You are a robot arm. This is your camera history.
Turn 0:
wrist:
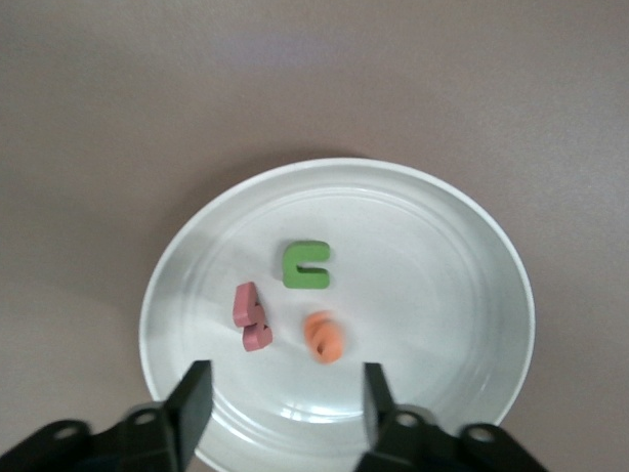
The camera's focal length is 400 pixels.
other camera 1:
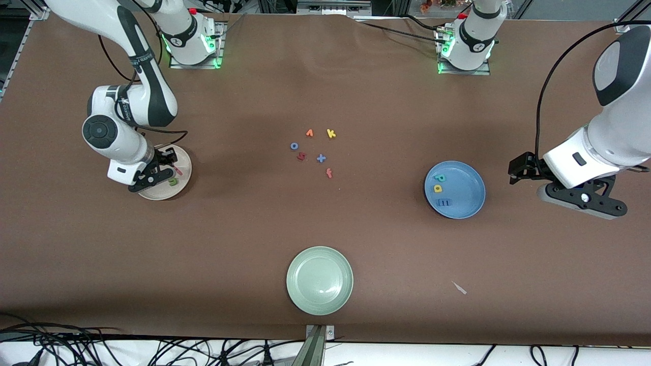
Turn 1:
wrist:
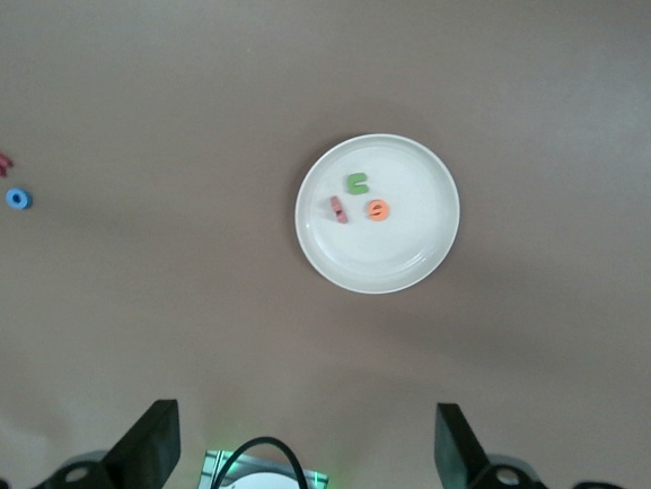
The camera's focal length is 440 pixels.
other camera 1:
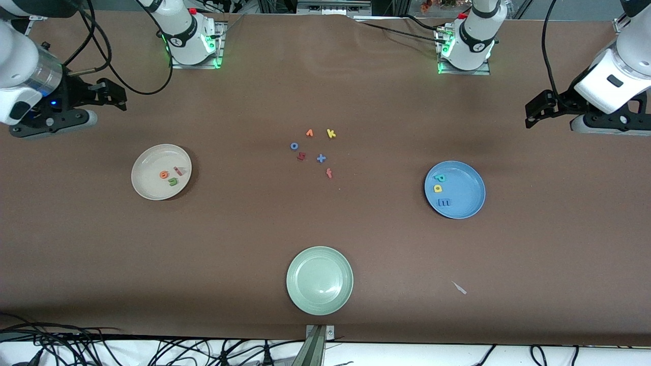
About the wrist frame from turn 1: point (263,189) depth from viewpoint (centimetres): 55
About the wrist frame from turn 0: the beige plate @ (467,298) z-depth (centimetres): 21
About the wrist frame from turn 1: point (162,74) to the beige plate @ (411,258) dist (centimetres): 37
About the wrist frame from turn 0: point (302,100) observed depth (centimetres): 19
